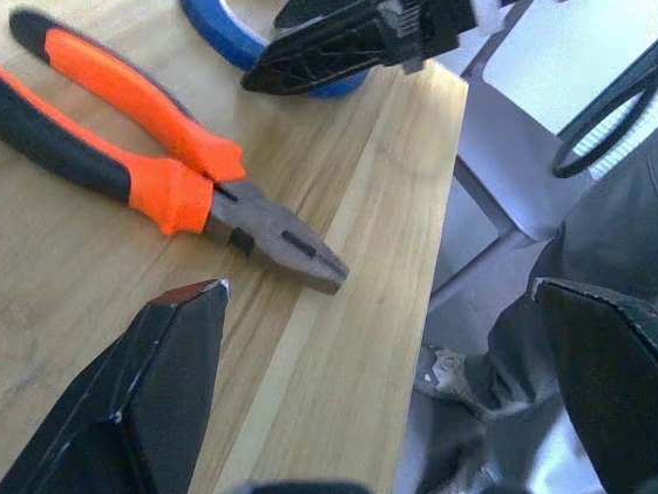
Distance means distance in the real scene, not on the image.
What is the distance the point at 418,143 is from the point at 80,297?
209 millimetres

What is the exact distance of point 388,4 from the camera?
20.0 cm

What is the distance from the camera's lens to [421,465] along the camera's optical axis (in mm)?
847

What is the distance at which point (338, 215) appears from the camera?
21.7cm

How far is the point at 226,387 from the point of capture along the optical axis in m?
0.149

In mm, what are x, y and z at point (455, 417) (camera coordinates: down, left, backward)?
(348, -259, -926)

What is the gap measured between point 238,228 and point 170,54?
0.381 ft

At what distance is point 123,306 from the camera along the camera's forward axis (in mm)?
151

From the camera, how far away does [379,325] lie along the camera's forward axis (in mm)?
189

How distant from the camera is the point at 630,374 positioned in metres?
0.069

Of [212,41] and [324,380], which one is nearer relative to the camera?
[324,380]

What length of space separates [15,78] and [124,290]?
0.324 ft

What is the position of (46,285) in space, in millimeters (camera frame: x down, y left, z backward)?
(12, 87, -144)

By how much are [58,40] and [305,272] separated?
13.3 cm

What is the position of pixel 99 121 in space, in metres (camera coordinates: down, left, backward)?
(-0.050, 0.091, -0.186)

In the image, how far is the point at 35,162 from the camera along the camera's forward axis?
161 millimetres

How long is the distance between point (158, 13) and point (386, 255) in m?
0.173

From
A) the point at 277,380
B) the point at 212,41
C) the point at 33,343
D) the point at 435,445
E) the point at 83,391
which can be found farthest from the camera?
the point at 435,445

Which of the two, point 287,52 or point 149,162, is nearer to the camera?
point 149,162

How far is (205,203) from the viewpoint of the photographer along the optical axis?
0.542ft

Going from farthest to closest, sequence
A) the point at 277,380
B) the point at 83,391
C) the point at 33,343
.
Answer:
the point at 277,380 > the point at 33,343 > the point at 83,391

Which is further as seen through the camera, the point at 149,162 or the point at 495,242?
the point at 495,242

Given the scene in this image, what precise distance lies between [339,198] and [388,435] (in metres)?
0.111
